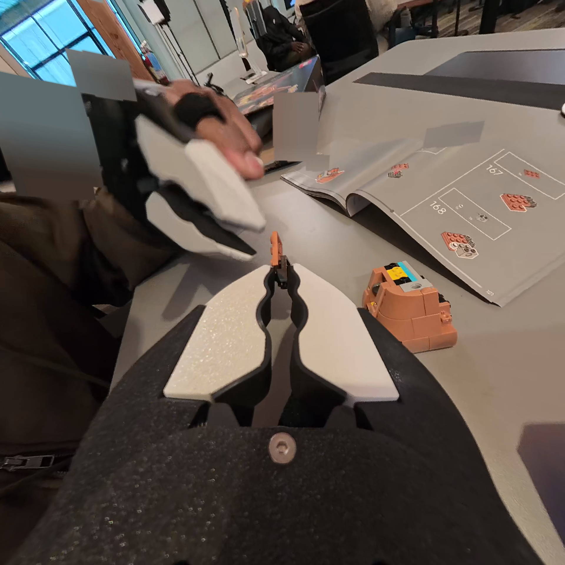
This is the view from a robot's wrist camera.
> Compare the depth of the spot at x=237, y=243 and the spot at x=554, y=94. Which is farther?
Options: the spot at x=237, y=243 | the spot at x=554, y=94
the spot at x=554, y=94
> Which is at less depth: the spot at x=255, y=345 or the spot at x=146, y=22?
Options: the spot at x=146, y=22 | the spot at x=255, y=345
the spot at x=255, y=345
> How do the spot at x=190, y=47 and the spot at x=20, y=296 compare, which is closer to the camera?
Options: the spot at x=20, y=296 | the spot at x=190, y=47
the spot at x=20, y=296
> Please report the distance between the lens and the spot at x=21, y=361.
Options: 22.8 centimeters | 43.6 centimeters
22.8 centimeters
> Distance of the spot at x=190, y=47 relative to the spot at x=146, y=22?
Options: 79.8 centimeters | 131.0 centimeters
79.8 centimeters
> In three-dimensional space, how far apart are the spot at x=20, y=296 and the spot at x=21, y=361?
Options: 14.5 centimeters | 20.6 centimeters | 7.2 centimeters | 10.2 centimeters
7.2 centimeters
